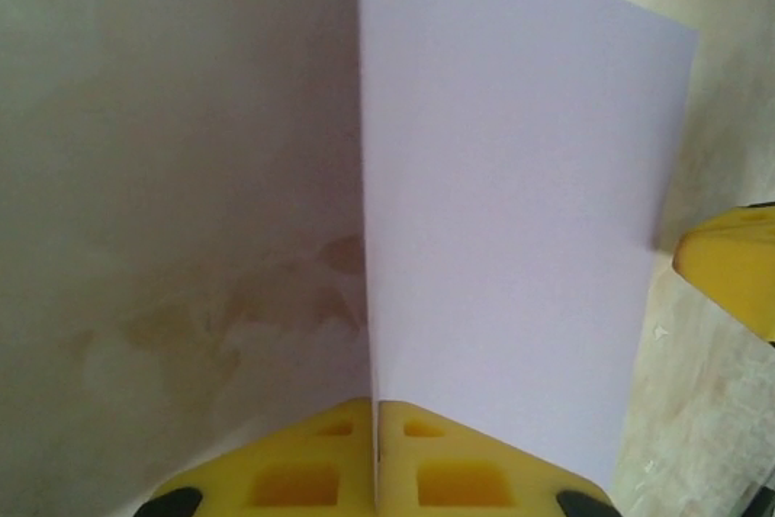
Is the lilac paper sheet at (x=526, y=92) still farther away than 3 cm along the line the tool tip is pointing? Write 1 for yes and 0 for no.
1
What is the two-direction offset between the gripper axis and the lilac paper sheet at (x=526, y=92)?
right 3.5 cm, up 4.0 cm
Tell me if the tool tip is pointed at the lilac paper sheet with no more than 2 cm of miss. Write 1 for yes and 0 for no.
0
